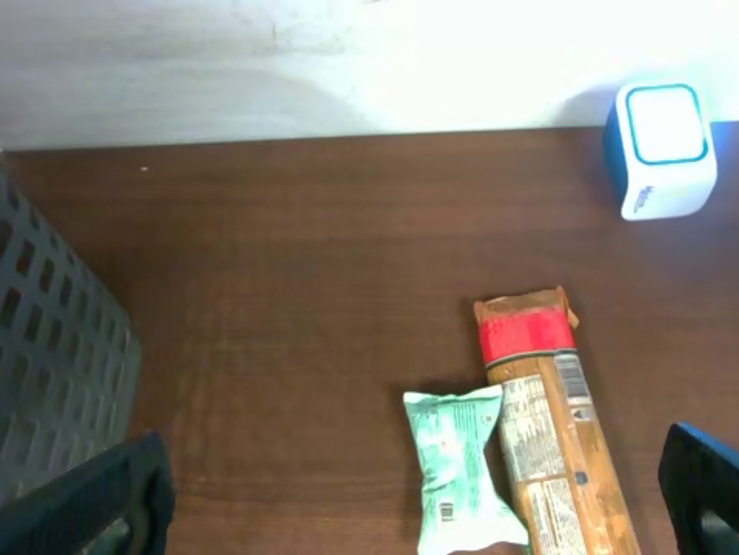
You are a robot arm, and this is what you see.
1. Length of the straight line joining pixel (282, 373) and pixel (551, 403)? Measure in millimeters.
About 251mm
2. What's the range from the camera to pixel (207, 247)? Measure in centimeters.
About 57.9cm
